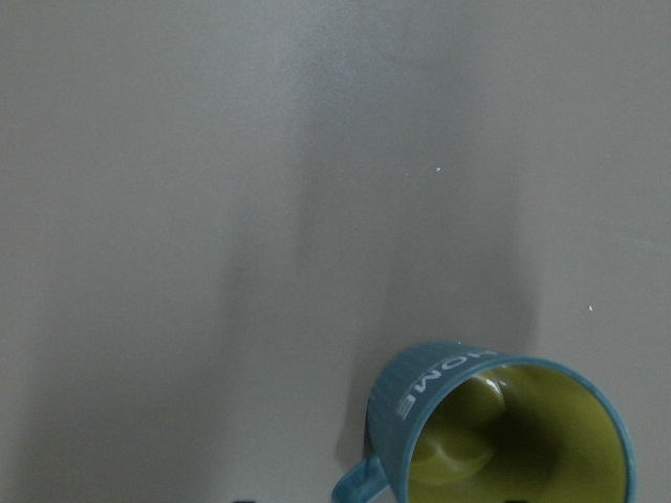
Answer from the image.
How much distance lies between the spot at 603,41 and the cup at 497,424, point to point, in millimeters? 240 millimeters
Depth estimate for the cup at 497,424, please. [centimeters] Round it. 27 centimeters
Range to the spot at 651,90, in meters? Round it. 0.30 meters
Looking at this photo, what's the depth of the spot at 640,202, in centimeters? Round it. 29 centimeters
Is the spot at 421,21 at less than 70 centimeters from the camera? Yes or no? yes
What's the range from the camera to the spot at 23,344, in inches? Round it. 10 inches
